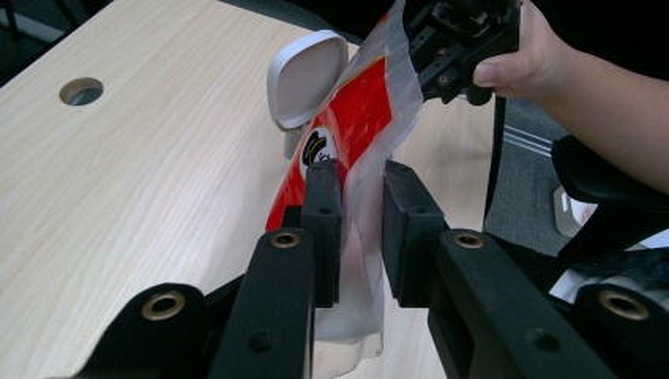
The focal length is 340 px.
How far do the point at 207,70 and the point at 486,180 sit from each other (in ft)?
1.303

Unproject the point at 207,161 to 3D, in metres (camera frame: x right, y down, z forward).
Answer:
(-0.147, -0.032, 0.396)

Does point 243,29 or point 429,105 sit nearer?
point 429,105

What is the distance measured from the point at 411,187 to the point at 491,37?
201 millimetres

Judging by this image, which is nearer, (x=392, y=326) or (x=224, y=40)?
(x=392, y=326)

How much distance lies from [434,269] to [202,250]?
30.6 cm

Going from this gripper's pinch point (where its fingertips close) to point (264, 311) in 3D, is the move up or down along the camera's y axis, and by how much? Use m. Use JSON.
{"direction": "down", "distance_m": 0.018}

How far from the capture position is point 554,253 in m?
1.096

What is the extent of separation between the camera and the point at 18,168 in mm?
366

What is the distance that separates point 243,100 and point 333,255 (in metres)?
0.404

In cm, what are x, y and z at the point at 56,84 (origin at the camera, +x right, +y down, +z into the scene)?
(-35.1, -13.3, 42.9)

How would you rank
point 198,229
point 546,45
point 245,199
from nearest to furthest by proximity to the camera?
point 546,45 → point 198,229 → point 245,199

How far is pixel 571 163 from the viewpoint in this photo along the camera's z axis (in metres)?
0.380

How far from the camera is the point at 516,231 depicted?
112.0 centimetres

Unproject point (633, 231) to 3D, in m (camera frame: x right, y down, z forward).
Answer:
(0.376, 0.052, 0.427)

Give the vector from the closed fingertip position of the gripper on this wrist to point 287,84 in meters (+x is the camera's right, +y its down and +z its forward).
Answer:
(-0.045, -0.083, 0.152)

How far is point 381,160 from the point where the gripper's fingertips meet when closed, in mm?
15

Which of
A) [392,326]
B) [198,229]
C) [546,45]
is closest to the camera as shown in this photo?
[546,45]

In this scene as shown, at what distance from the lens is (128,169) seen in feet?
1.244

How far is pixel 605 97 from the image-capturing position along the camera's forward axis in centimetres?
30.0

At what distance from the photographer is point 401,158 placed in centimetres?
42.8

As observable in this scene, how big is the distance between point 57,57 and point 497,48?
0.532 metres

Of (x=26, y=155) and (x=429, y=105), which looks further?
(x=429, y=105)

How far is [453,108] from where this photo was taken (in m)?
0.484

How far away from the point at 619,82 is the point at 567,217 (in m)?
0.969

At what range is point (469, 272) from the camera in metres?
0.065

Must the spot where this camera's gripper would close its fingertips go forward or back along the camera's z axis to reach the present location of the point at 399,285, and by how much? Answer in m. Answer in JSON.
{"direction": "back", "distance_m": 0.022}
